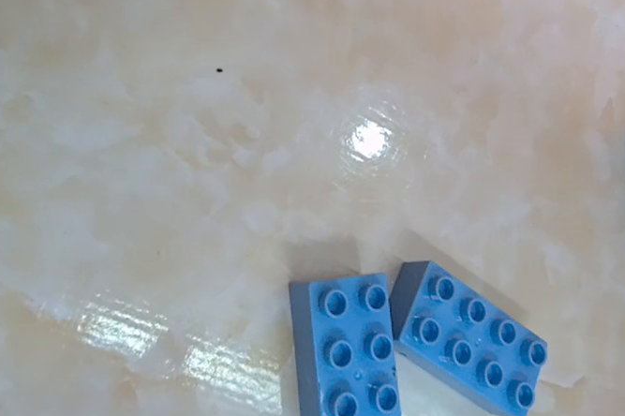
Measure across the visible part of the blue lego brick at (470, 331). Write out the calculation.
Actual span ≈ 3.3 cm
Opposite edges: (438, 377), (491, 303)
Span in the image = √((491 - 438)² + (377 - 303)²) = 91 px
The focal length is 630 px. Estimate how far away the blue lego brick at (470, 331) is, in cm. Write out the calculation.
Distance from the camera = focal length × actual span / span in the image = 630 × 3.3 / 91 = 22.8 cm
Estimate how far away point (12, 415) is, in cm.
19.4
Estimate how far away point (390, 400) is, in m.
0.223
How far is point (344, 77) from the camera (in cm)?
26.5
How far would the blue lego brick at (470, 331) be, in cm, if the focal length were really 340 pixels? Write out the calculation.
Distance from the camera = focal length × actual span / span in the image = 340 × 3.3 / 91 = 12.3 cm
